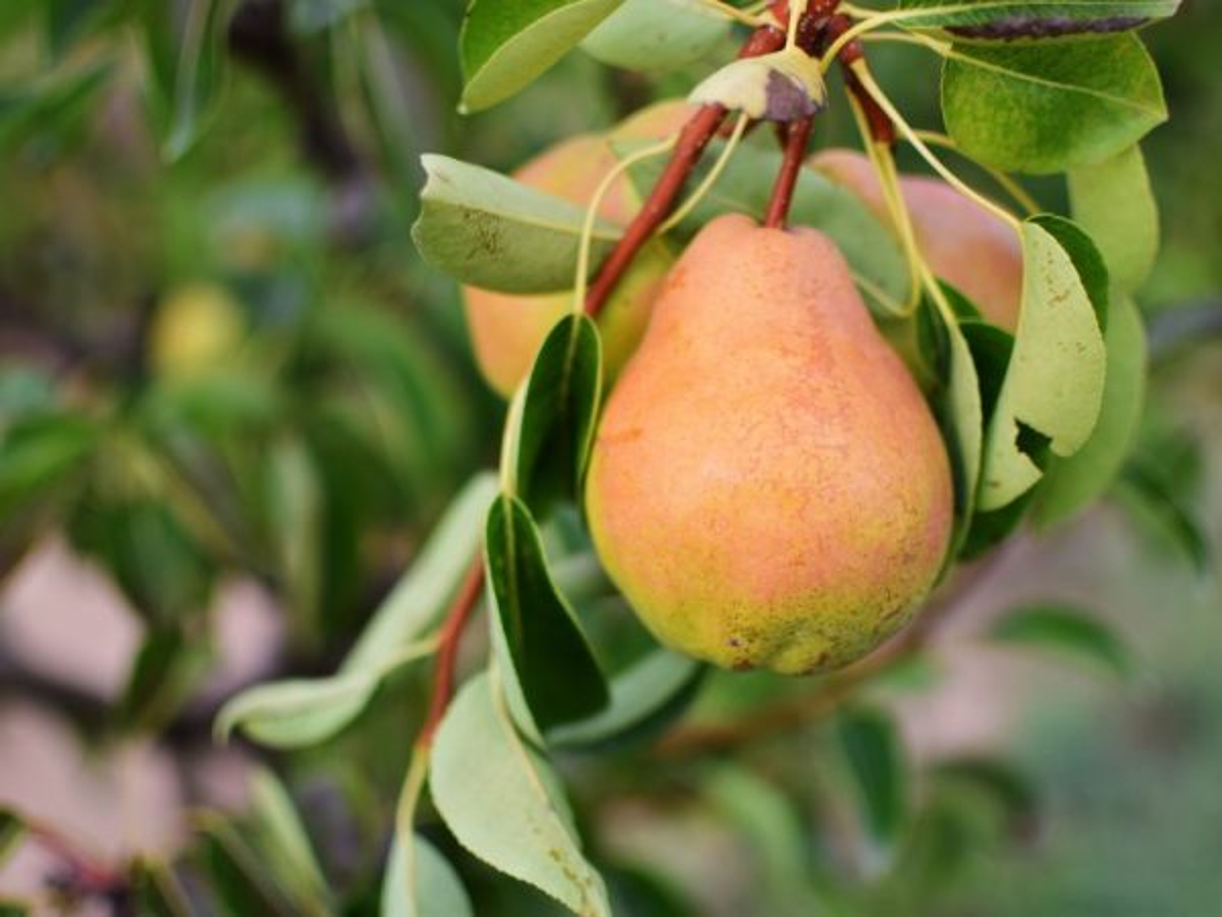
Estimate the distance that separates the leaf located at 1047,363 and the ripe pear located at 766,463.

2.5 inches.

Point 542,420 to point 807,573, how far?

3.3 inches.

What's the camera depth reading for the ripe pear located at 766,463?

20.3 inches.

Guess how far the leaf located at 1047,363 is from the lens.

20.8 inches.

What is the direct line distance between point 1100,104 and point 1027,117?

0.6 inches.

